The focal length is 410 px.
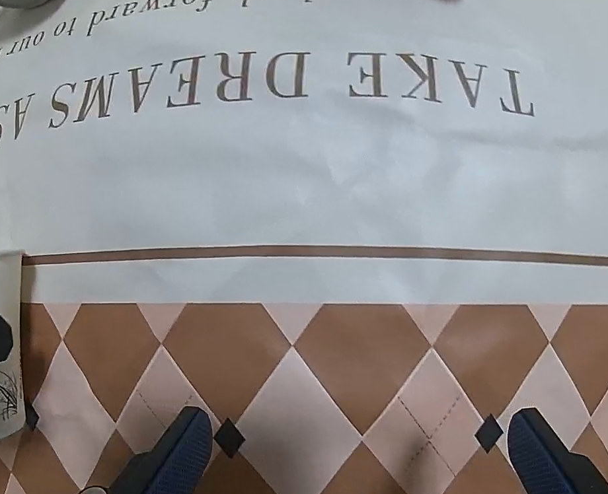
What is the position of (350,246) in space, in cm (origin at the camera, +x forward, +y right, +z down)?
(18.2, 2.1, 0.0)

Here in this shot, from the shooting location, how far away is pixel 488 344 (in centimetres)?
17.1

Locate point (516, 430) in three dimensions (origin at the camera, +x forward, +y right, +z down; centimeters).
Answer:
(9.7, 6.1, 5.2)

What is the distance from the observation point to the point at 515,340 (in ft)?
0.559

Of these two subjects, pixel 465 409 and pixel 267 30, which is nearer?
pixel 465 409

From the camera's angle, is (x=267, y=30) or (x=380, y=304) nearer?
(x=380, y=304)

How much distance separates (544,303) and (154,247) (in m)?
0.191

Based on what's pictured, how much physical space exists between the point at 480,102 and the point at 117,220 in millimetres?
192

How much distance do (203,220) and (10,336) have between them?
127 millimetres

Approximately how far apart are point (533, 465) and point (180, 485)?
9.3 cm

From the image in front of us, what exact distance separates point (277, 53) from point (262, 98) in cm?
2.8

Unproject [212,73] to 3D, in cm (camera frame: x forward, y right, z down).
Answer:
(19.8, -5.0, -9.2)

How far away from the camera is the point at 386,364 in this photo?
0.173m

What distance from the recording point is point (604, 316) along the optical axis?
6.61 inches

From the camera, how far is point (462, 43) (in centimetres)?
19.3

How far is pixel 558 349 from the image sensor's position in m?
0.168

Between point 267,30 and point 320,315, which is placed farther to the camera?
point 267,30

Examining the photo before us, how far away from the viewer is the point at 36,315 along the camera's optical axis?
0.189 m

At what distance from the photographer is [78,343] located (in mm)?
185

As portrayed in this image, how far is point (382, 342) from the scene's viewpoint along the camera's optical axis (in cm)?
17.5

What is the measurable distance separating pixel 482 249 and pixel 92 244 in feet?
0.631
